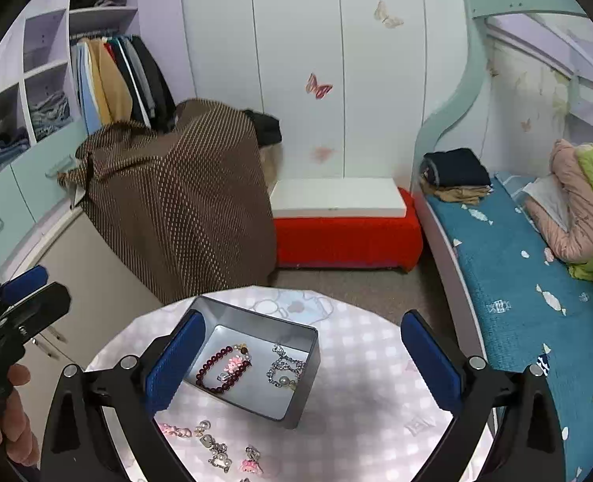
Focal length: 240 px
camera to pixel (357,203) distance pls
~41.2 in
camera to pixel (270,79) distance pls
~38.1 in
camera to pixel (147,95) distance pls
~31.4 in
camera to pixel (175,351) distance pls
~3.1 in
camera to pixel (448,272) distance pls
~29.7 in
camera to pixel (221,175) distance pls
~26.9 in
